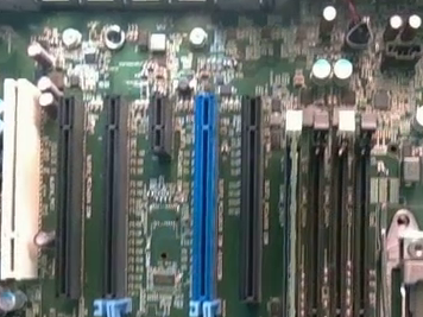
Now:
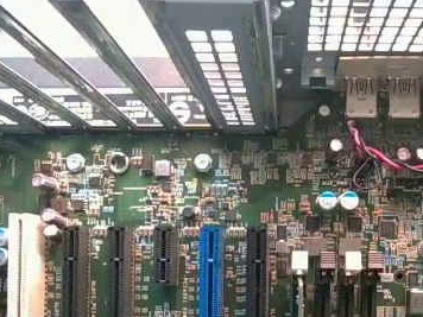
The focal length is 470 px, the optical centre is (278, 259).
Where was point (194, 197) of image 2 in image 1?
[189, 72]
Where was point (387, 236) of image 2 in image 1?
[381, 109]
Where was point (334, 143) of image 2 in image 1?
[328, 10]
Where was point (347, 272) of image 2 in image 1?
[341, 135]
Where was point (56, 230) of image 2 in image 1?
[51, 100]
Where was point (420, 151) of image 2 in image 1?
[412, 18]
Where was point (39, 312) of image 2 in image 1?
[35, 184]
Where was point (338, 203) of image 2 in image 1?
[332, 72]
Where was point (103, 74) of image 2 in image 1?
out of view
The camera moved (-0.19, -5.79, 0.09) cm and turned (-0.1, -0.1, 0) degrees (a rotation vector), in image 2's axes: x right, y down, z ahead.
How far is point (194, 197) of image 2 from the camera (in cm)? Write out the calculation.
Match in image 1: (189, 72)
Lens distortion: small
With the camera's turn undone = (189, 72) rotated by (0.1, 0.1, 0) degrees = (190, 71)
Disparity in y = 71 - 197 = -126 px
Pixels from centre = 71 - 259 = -188 px
Depth = (focal length * move down - pixels from centre * move ahead) / disparity = (470 * (-5.79) - (-188) * 0.09) / (-126) = (-2721.3 - (-16.92)) / (-126) = -2704.38 / (-126) = 21.5 cm
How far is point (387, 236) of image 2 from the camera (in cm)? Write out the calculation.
Match in image 1: (381, 109)
Lens distortion: small
With the camera's turn undone = (381, 109) rotated by (0.1, 0.1, 0) degrees = (382, 108)
Disparity in y = 108 - 236 = -128 px
Pixels from centre = 108 - 259 = -151 px
Depth = (focal length * move down - pixels from centre * move ahead) / disparity = (470 * (-5.79) - (-151) * 0.09) / (-128) = (-2721.3 - (-13.59)) / (-128) = -2707.71 / (-128) = 21.2 cm
